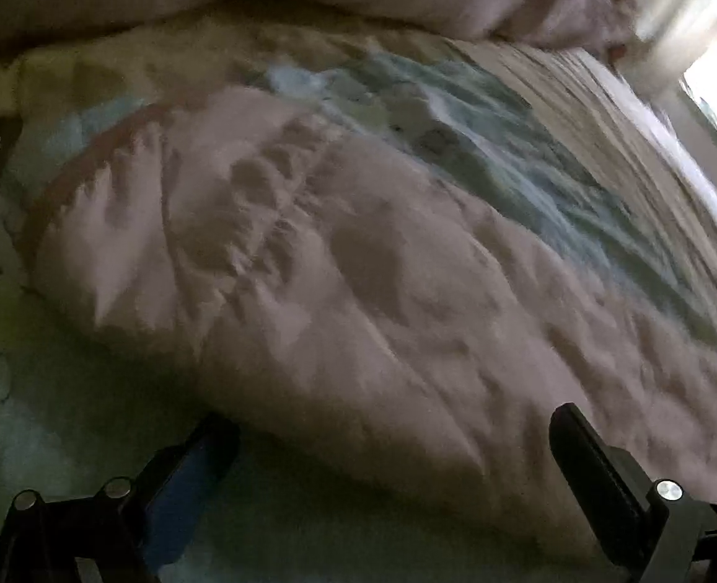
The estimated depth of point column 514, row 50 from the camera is 51.9 cm.
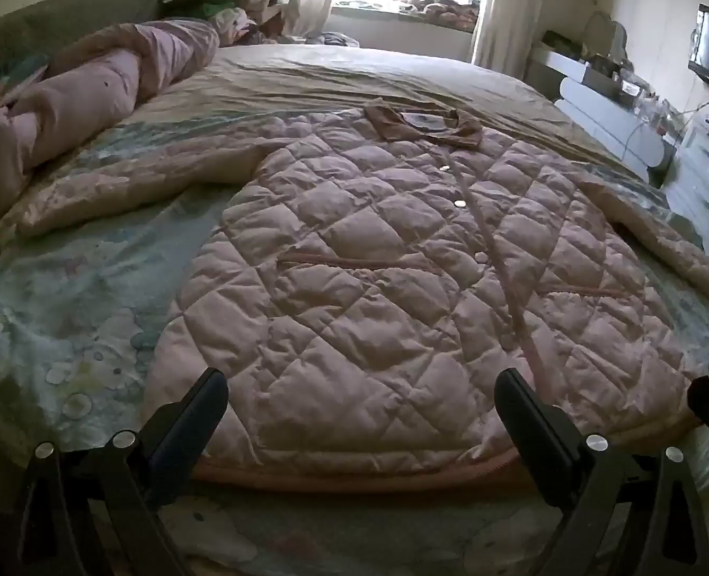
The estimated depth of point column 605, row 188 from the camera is 40.1 cm.
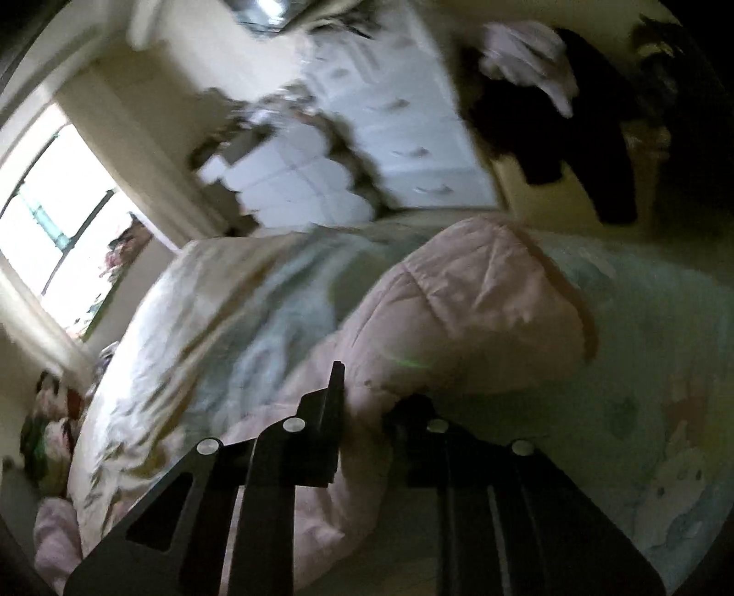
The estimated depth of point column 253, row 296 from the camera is 37.1 cm.
